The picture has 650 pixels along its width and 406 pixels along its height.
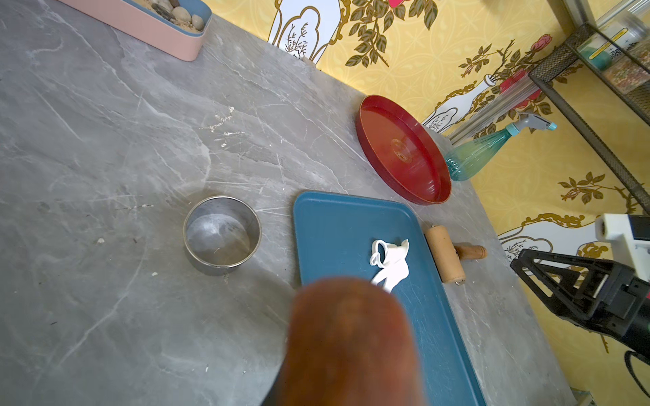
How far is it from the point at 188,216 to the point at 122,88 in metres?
0.187

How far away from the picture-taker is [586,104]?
0.602 metres

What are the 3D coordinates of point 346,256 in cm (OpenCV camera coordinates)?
(2.8, 8.0, 32.3)

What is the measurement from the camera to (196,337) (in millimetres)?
200

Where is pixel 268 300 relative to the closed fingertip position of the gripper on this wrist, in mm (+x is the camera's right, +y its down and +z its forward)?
(-63, 55, 149)

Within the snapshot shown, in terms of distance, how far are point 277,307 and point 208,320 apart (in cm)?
6.8

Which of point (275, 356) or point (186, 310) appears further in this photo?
point (275, 356)

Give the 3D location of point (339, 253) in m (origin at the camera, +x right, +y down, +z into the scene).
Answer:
(0.018, 0.075, 0.320)

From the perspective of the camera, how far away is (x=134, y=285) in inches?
7.61

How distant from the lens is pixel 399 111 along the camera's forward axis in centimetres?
63.9

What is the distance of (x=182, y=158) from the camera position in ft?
0.874

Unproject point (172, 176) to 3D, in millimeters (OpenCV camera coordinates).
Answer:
(-171, -21, 251)

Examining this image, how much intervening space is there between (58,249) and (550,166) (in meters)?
0.976

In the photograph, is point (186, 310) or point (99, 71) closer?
point (186, 310)

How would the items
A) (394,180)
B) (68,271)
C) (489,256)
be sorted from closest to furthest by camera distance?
(68,271)
(394,180)
(489,256)

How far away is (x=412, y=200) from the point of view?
0.483 metres

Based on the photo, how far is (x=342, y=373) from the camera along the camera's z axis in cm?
6.4

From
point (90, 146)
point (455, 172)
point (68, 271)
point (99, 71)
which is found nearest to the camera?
point (68, 271)

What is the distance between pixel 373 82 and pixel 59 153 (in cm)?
63.1

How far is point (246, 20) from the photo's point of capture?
0.470 metres

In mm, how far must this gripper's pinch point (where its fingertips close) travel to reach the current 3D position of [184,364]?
170

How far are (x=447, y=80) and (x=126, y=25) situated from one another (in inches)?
28.76

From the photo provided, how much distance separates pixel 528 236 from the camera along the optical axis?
2.173 feet

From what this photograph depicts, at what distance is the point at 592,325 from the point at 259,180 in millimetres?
445

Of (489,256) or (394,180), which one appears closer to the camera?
(394,180)

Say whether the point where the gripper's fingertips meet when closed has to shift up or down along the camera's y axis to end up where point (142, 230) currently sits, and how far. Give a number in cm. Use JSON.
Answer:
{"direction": "up", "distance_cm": 2.0}

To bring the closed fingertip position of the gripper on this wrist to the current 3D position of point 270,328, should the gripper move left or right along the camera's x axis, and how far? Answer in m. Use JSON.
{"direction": "left", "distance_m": 0.058}
